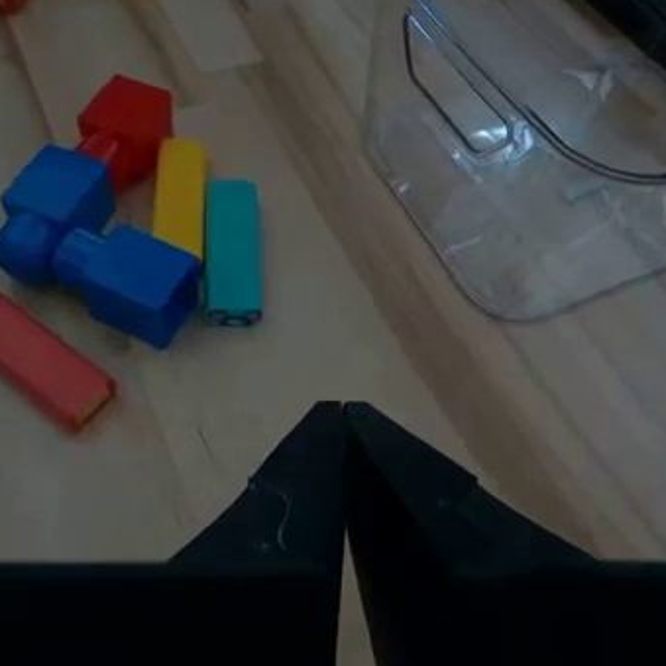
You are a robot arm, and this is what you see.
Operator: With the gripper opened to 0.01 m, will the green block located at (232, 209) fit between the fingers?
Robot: no
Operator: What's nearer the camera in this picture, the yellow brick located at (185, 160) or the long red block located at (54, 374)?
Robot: the long red block
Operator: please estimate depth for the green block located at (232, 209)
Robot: 0.302 m
